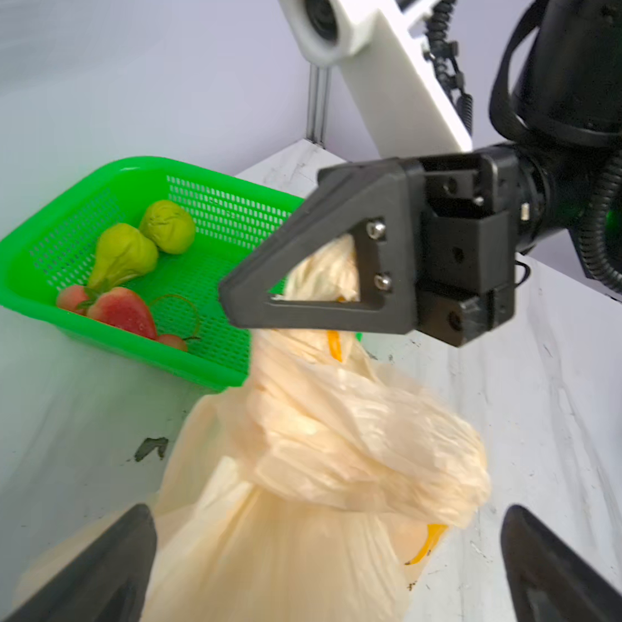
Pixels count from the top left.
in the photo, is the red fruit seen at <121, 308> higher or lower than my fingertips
higher
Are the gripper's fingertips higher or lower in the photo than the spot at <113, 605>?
higher
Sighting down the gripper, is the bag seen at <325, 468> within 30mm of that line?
yes
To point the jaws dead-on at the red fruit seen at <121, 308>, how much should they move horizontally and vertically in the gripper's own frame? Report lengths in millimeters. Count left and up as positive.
[224, -89]
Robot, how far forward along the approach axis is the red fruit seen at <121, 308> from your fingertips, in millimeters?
308
